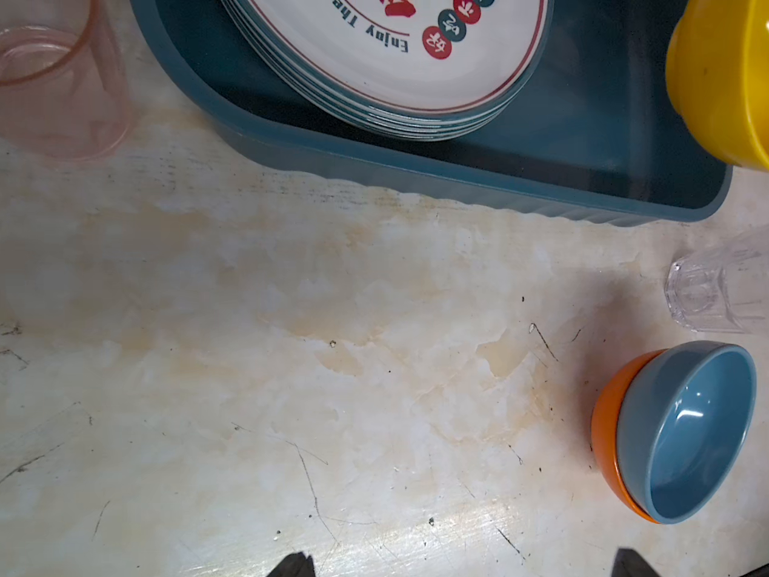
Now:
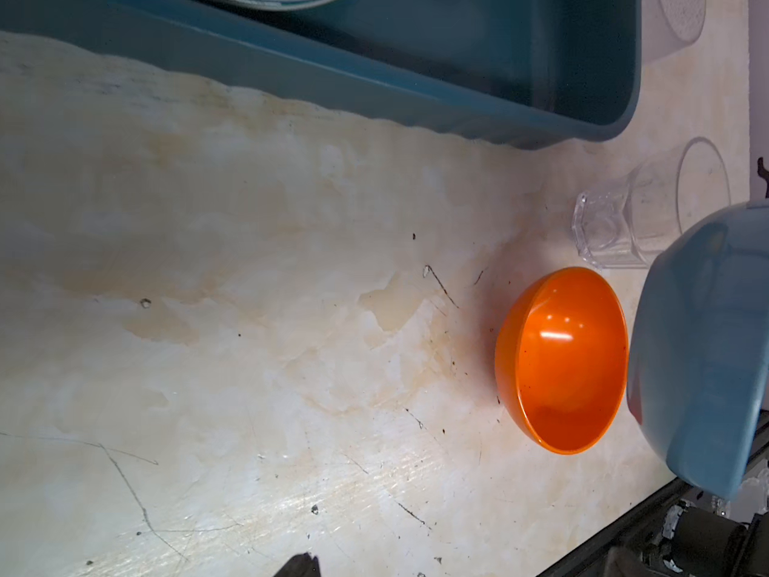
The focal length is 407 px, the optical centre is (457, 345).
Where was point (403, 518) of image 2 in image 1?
[501, 543]
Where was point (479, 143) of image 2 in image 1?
[581, 222]
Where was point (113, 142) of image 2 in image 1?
[325, 233]
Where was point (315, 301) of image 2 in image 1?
[444, 348]
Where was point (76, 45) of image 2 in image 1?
[312, 172]
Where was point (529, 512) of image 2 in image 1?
hidden
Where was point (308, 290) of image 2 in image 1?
[439, 339]
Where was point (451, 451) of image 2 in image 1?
[546, 489]
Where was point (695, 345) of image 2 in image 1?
moved
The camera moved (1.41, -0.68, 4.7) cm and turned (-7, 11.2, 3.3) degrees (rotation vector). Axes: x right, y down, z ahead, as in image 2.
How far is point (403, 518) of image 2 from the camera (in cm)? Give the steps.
In image 1: (501, 543)
Lens distortion: small, but non-square pixels can throw off triangulation
Depth by eye ~ 25.6 cm
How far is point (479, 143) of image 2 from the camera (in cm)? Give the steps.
In image 1: (581, 222)
Lens distortion: small, but non-square pixels can throw off triangulation
Depth by eye ~ 27.8 cm
